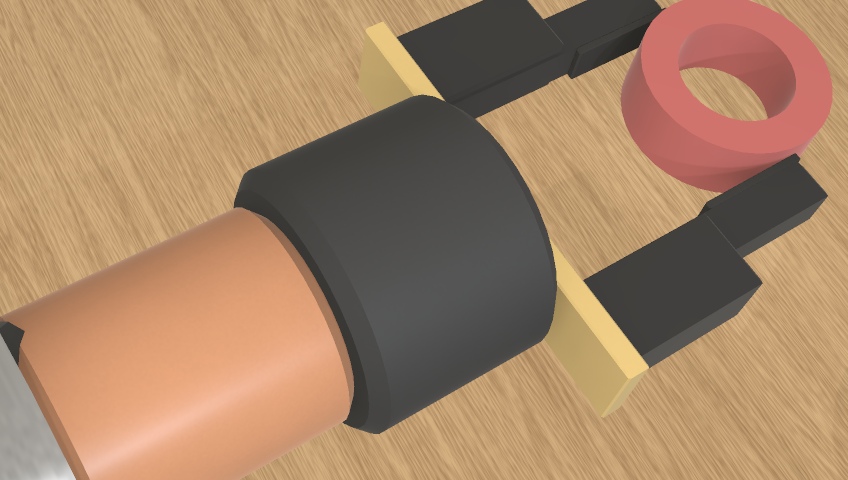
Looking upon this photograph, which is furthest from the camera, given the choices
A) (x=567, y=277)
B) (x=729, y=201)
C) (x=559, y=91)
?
(x=559, y=91)

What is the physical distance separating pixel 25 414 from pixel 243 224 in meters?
0.064

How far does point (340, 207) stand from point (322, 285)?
0.017 meters

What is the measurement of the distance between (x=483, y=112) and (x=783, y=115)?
0.077m

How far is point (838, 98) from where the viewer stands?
5.143 ft

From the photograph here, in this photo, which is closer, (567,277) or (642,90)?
(567,277)

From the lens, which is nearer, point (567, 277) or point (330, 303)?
point (330, 303)

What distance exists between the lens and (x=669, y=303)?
27.6cm

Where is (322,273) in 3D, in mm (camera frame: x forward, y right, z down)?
(244, -21, 7)

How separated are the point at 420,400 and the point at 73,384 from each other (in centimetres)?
7.5

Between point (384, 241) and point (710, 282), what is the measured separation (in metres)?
0.083

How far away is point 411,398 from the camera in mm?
258

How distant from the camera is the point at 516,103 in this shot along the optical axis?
155.9cm

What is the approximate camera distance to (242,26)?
1612 millimetres

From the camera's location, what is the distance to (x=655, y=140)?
31.2 cm

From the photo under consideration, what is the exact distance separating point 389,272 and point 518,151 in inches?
50.82

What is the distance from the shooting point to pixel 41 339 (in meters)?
0.232

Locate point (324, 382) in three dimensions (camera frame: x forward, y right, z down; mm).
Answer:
(248, -21, 30)

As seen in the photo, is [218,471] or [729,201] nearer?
[218,471]

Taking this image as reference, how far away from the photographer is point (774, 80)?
326 millimetres

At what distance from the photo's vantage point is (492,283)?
256mm

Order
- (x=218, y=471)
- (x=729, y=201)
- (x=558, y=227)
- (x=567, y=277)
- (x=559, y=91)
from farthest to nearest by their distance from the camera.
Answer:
1. (x=559, y=91)
2. (x=558, y=227)
3. (x=729, y=201)
4. (x=567, y=277)
5. (x=218, y=471)

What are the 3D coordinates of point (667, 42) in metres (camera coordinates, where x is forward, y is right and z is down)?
(0.315, 0.064, -0.052)
